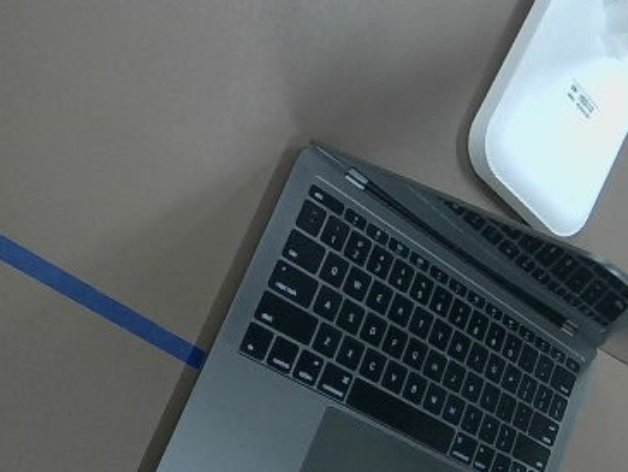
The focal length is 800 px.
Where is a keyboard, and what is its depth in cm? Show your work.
Position in the image: (360, 317)
Opposite edges: (382, 423), (455, 276)
Apparent size = √((455 - 382)² + (423 - 276)²) = 164 px
True size ≈ 10.3 cm
Depth = focal length · true size / apparent size = 800 · 10.3 / 164 = 50.2 cm
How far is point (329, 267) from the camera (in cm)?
45.4
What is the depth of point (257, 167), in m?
0.433
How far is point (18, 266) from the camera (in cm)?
36.6
